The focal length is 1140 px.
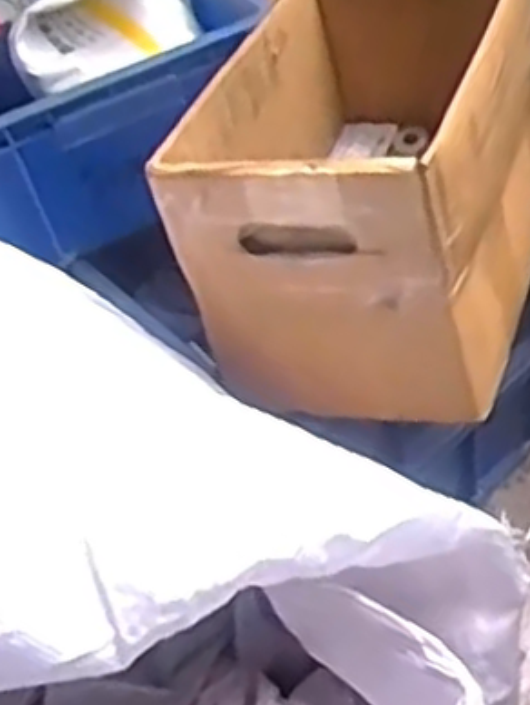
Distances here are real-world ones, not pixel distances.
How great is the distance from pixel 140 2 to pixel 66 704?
0.570m

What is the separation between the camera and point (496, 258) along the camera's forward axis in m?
0.733

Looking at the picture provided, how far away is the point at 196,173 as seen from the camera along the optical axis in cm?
68.7

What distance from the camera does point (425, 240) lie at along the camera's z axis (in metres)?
0.649

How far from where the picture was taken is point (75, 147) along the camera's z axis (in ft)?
2.822

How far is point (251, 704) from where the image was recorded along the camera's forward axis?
2.172 ft

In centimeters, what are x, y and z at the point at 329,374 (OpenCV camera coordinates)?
(4.3, 1.4, 76.9)

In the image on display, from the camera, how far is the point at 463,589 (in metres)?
0.670

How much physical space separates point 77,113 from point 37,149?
0.041m

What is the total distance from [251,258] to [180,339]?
0.241 m

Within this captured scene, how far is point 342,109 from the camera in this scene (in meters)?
0.954

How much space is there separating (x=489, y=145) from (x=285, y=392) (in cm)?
22.4

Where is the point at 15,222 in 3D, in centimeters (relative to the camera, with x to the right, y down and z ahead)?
(-19.2, -10.2, 89.2)

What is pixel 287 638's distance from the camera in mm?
690

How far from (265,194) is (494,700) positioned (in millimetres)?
319

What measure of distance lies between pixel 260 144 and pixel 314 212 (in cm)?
17.9

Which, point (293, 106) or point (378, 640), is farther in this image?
point (293, 106)

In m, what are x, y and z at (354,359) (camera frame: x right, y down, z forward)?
(0.059, 0.004, 0.744)

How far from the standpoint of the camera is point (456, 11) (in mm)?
892
